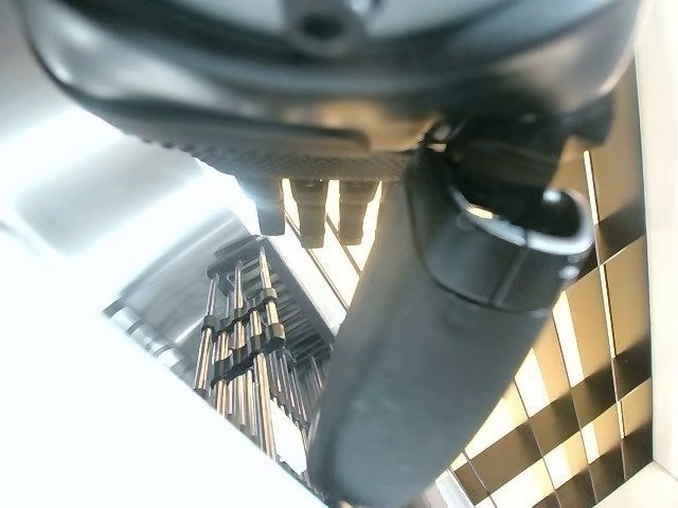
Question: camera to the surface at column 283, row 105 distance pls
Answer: 5 cm

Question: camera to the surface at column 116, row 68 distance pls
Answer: 5 cm

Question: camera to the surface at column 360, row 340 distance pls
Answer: 7 cm

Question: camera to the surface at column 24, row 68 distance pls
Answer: 31 cm

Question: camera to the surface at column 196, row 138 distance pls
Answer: 6 cm

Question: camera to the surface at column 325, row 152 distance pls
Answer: 6 cm

